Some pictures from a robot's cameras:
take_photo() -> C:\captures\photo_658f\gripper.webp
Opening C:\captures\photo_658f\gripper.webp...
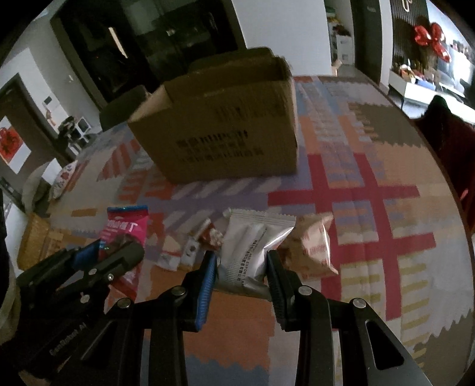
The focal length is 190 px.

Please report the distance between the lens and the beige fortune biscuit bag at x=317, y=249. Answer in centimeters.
17.4
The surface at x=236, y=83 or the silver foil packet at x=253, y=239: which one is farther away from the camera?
surface at x=236, y=83
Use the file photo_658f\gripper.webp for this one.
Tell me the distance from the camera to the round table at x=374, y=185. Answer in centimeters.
23.2
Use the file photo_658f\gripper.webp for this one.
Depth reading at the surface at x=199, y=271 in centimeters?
9.3
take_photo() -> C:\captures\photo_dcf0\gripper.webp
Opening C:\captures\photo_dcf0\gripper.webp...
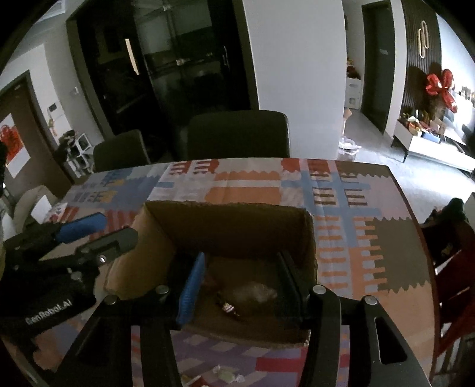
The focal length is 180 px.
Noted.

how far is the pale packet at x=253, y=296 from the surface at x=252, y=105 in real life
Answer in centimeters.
117.3
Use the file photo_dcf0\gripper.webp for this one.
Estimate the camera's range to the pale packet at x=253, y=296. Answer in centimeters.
26.6
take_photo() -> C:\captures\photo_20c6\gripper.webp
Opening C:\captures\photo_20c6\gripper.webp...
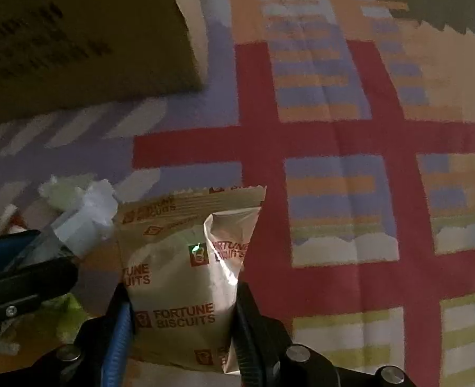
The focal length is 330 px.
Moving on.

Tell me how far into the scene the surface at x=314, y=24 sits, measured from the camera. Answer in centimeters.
23.0
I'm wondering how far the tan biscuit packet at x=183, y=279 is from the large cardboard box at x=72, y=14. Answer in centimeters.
14.2
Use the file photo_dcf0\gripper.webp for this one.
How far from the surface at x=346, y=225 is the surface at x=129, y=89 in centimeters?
181.3
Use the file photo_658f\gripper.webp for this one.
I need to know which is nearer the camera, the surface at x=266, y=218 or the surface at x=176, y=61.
surface at x=266, y=218
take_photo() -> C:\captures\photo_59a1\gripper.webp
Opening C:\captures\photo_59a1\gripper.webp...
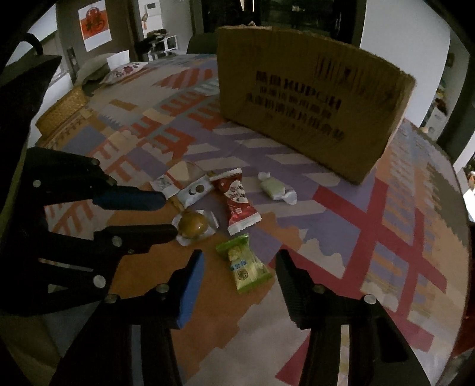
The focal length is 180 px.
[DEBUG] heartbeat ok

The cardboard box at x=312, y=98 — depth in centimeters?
15.6
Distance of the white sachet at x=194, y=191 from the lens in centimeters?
18.7
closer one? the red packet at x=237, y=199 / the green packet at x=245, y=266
green packet
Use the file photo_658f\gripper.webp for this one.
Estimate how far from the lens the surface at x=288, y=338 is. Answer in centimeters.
15.3
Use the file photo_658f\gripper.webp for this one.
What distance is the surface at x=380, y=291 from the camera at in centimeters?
14.9
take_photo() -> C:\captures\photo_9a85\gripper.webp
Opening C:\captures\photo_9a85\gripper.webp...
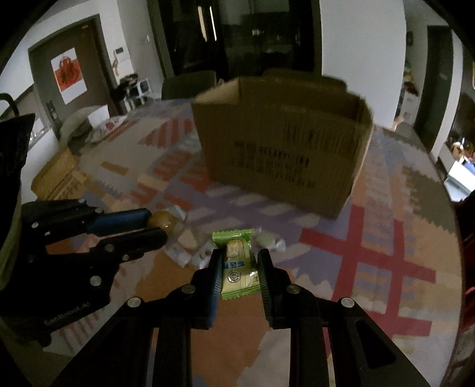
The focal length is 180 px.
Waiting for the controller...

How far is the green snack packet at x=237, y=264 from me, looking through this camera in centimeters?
11.0
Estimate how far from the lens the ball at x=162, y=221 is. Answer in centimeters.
13.5
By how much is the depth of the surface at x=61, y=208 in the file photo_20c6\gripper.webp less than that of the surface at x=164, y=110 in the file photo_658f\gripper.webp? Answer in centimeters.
2.8
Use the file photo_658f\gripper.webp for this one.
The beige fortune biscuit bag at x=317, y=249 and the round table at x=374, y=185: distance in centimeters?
15.9
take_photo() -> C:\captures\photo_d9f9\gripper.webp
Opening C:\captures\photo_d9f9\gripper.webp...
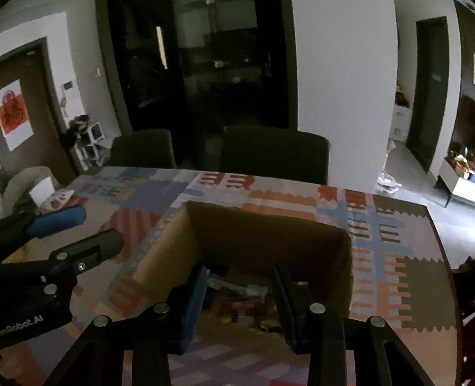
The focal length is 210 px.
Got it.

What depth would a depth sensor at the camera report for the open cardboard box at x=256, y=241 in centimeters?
29.4
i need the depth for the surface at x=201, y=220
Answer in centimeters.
31.2
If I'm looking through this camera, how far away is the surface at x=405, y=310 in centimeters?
23.8
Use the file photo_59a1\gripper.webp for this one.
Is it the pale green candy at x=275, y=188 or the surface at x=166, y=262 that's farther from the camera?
pale green candy at x=275, y=188
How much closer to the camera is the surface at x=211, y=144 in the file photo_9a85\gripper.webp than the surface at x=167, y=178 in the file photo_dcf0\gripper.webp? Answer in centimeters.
27.7
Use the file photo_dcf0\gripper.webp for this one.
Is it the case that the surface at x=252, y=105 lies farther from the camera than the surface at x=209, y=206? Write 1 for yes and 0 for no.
1
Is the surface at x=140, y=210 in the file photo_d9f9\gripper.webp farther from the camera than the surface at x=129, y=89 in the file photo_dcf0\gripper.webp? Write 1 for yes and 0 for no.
0
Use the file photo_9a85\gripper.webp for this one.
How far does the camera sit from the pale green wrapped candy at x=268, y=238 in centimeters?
23.5
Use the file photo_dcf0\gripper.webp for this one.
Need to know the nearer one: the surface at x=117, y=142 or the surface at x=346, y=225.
surface at x=346, y=225
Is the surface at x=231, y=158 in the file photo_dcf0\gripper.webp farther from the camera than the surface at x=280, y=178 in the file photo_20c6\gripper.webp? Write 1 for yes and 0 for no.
1
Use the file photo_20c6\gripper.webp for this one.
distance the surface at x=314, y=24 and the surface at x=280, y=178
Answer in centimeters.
13.9
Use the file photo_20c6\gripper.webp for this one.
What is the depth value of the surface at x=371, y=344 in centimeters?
14.5
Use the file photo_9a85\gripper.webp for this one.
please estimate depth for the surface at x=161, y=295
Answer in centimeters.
20.6
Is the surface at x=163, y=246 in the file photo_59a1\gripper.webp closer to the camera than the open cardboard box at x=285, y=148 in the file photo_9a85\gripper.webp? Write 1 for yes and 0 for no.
1
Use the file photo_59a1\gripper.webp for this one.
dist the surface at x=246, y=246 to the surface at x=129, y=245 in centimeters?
9.3
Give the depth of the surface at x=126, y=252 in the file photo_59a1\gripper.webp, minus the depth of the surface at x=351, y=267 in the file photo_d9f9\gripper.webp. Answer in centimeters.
-9.1
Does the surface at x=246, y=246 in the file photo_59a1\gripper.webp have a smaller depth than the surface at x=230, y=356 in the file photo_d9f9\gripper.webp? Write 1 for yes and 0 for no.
1
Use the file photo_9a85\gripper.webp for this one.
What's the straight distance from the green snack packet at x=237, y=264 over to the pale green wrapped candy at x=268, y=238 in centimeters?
13.1
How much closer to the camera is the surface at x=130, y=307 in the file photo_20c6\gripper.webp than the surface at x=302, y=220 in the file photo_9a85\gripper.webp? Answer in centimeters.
15.5
